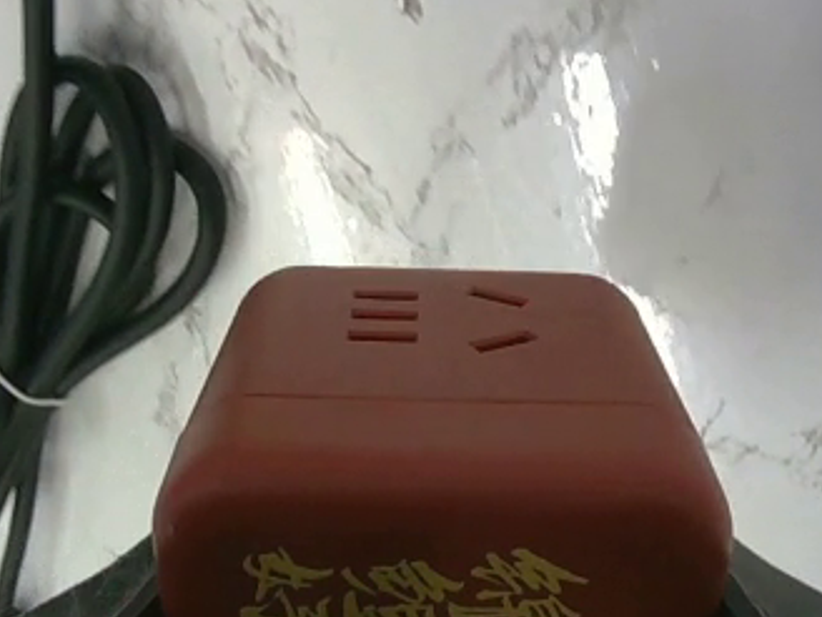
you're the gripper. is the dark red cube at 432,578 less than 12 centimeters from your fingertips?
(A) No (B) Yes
B
